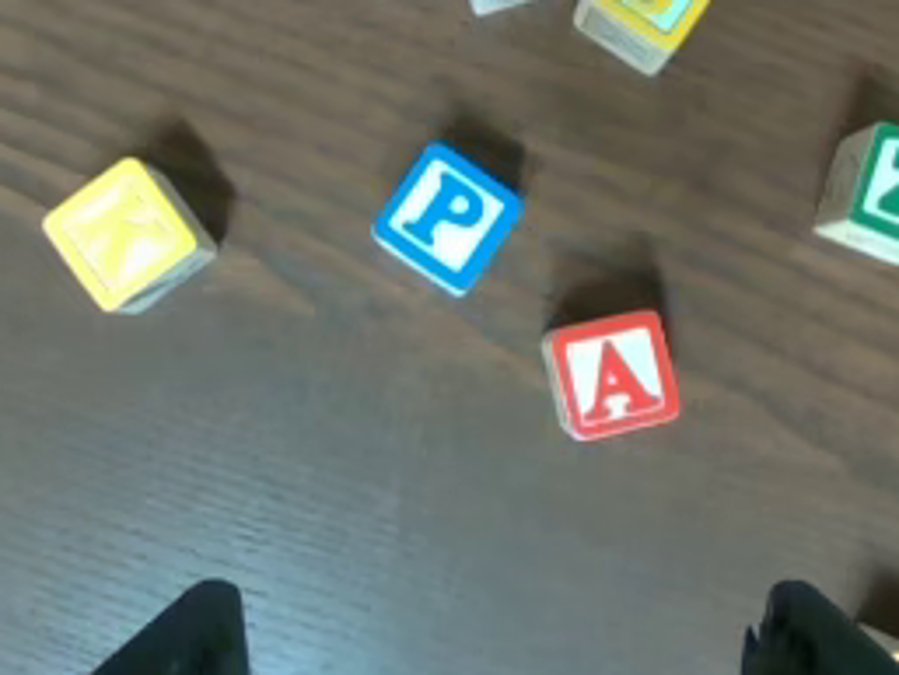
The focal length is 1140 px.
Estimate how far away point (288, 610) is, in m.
0.321
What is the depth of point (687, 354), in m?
0.332
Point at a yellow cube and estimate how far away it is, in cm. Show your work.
Pixel: (127, 239)
Edge pixels: (89, 183), (167, 290)
Apparent span = √((167 − 89)² + (290 − 183)²) = 132 px
Real span ≈ 3.5 cm
Depth = focal length × real span ÷ apparent span = 1140 × 3.5 ÷ 132 = 30.2 cm
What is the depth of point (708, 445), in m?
0.330
